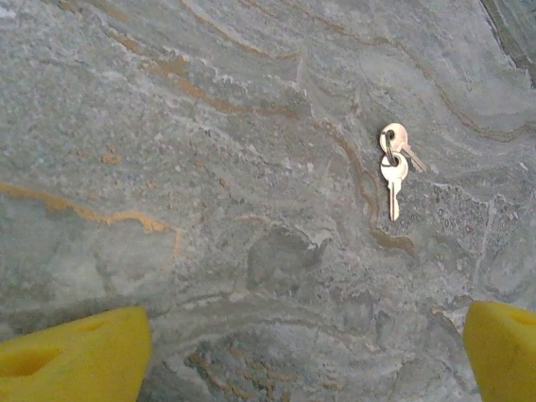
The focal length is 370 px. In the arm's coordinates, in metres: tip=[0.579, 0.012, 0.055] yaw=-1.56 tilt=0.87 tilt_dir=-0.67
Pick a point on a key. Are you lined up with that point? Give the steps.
Key: pixel (393, 183)
Where the gripper would land, going straight down: (247, 309)
Error right in the picture ≈ 0.071 m
Error up in the picture ≈ 0.048 m
Picture right, in the arm's axes = (cos(yaw), sin(yaw)) = (cos(-1.56), sin(-1.56)) = (0.011, -1.000)
Picture up, in the arm's axes = (-sin(yaw), cos(yaw)) = (1.000, 0.011)
Move = error right × picture right + error up × picture up = 0.071 × (0.011, -1.000) + 0.048 × (1.000, 0.011) = (0.049, -0.070) m
New position = tip + move = (0.579, 0.012) + (0.049, -0.070) = (0.628, -0.058) m
Distance to move = √(0.049² + (-0.070)²) = 0.085 m
Lined up (within 0.02 m)? 0.085 ≥ 0.02, so no
